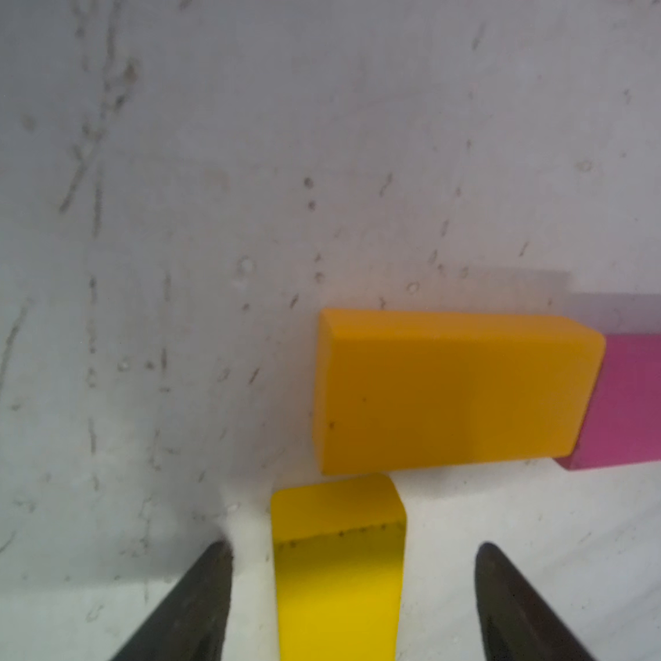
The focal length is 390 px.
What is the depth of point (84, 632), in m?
0.094
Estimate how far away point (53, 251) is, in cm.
6.6
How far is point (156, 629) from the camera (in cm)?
6.8
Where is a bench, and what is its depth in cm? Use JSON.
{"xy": [50, 301], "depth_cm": 6.9}
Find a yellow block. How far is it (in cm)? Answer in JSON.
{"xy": [336, 603], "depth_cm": 8.9}
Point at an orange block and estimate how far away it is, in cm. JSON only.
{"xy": [449, 393], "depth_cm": 7.8}
